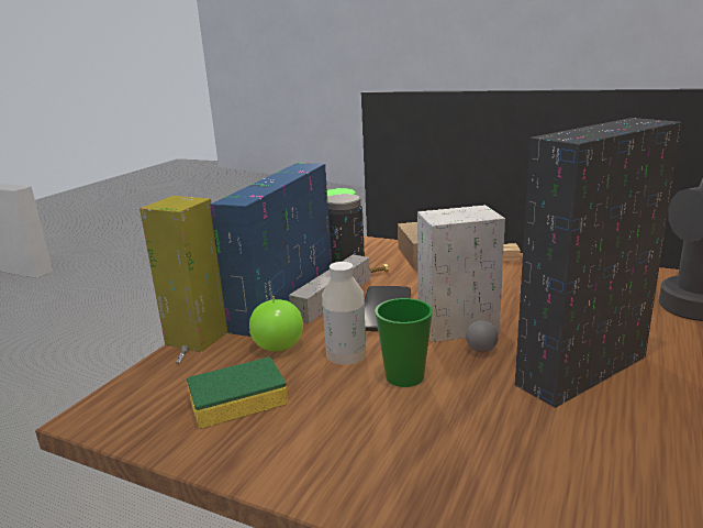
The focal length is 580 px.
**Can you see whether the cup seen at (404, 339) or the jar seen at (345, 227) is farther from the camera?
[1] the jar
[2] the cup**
[1] the jar

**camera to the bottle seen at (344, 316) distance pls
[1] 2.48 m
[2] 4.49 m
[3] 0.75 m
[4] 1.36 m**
[3] 0.75 m

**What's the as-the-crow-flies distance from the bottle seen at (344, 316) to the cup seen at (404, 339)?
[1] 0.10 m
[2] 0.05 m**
[1] 0.10 m

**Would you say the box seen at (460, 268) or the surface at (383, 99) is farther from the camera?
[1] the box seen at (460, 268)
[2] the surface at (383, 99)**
[2] the surface at (383, 99)

